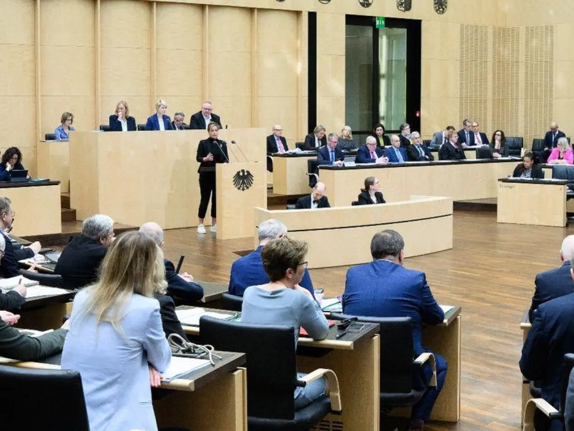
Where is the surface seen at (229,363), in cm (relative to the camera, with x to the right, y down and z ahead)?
(-22, 57, 365)

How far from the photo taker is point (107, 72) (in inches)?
628

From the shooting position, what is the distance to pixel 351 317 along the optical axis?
4628mm

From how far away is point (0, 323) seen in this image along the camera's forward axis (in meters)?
3.45

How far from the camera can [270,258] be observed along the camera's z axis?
4293mm

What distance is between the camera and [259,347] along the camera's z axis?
4.00m

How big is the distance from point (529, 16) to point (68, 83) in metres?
11.0

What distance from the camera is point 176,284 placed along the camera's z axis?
5.25 meters

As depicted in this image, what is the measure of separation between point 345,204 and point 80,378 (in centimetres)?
1197

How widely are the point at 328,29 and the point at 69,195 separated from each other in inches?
284

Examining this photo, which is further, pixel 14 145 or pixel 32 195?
pixel 14 145

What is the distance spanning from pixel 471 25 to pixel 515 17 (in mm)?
1175

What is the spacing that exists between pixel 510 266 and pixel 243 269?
6025 millimetres

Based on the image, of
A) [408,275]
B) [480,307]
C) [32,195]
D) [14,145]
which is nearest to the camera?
[408,275]

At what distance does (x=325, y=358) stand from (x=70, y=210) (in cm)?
913

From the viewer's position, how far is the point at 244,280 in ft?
17.7

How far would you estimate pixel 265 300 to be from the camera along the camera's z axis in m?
4.25

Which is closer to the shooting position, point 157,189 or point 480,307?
point 480,307

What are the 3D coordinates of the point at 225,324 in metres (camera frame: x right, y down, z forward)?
(-0.26, 0.46, 4.03)

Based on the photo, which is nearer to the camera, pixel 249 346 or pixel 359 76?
pixel 249 346

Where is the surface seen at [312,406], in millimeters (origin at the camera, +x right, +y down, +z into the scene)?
(111, 849, 4241)

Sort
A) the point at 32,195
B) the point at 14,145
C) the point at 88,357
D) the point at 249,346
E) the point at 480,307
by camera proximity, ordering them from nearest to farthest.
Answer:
the point at 88,357 < the point at 249,346 < the point at 480,307 < the point at 32,195 < the point at 14,145

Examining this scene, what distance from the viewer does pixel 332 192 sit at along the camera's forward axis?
1469 cm
